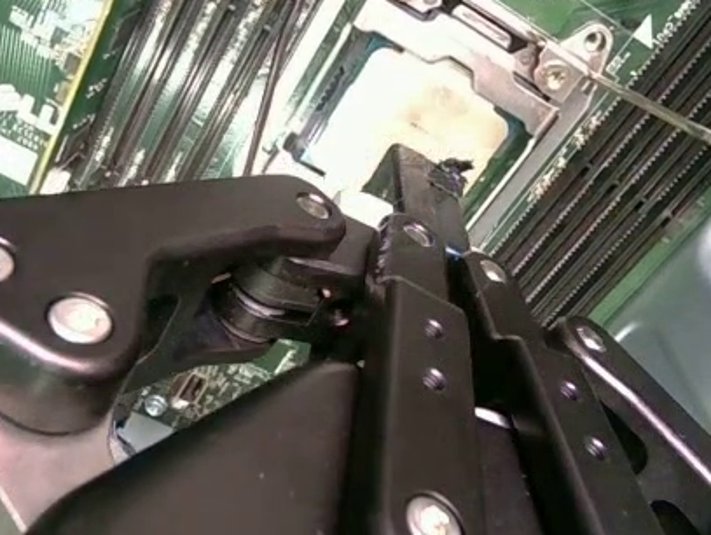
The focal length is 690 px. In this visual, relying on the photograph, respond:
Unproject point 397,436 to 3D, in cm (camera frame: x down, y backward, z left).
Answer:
(1.7, -7.2, -0.4)

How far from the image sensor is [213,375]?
0.797ft

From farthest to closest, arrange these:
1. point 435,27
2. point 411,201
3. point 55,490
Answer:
point 435,27 → point 411,201 → point 55,490

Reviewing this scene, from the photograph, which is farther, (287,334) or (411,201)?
(411,201)

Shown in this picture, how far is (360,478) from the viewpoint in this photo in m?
0.068

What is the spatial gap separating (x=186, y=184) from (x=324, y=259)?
0.084ft

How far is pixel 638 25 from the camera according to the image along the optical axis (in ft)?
0.570

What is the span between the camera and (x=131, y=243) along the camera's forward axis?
0.082 metres

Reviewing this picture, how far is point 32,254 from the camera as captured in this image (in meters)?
0.073

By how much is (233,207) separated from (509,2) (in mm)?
109

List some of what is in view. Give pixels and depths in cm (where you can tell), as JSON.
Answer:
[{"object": "chip", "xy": [392, 111], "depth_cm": 18.2}, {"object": "thin metal lever", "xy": [689, 132]}, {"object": "cover", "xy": [479, 23], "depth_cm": 17.1}]

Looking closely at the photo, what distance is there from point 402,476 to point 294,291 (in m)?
0.047

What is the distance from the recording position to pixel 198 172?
0.201 m

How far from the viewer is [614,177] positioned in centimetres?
19.4

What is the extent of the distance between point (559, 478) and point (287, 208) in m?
0.054

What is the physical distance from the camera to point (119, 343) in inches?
2.72

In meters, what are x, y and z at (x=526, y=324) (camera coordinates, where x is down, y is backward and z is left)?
(0.009, -0.115, -0.028)
